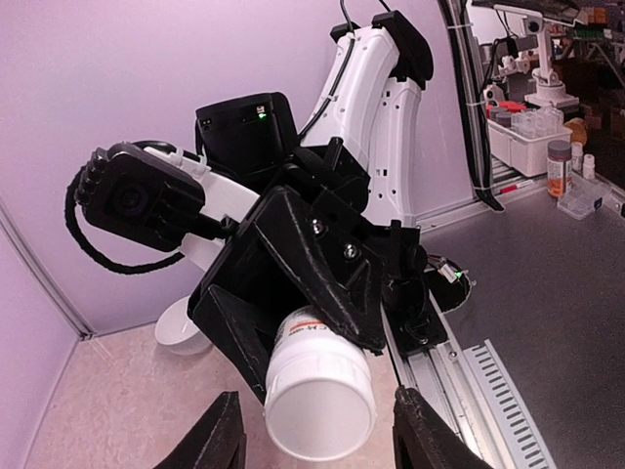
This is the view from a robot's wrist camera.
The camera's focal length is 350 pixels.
[request] Estimate, in the real 3D scene, the distance from the spot at pixel <241, 131> to the spot at pixel <437, 341>. In cm, please. Tell me briefly.
[reply] Somewhere around 36.0 cm.
[request] Estimate, in the real 3D scene, the distance from the spot at pixel <479, 236> to the spot at pixel <375, 211>. In cm, please. Tell me briefly.
[reply] Somewhere around 27.5 cm.
[request] Estimate, in the real 3D scene, the distance from the spot at pixel <488, 249> to the spot at pixel <284, 230>. In cm, please. Tell me briefly.
[reply] Somewhere around 50.8 cm.
[request] Distance of the spot at pixel <241, 131> from the lens? In cm, please. Tell me briefly.
[reply] Roughly 21.8 cm from the viewpoint.
[request] How do the spot at pixel <210, 439> and the spot at pixel <437, 341> compare, which is closer to the camera? Answer in a sentence.
[reply] The closer one is the spot at pixel <210, 439>.
